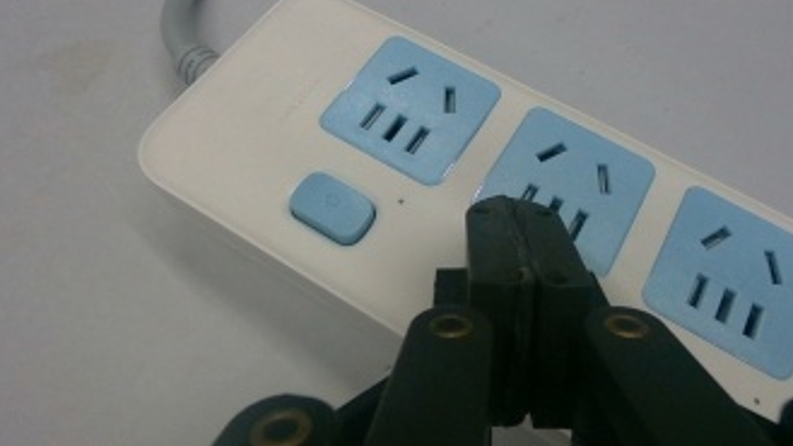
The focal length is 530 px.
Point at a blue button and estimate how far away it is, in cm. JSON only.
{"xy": [329, 206], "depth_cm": 11.5}
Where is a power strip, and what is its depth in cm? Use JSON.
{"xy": [348, 131], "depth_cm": 12.5}
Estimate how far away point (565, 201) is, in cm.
12.1
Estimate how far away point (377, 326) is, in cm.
11.0
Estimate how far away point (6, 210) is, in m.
0.143
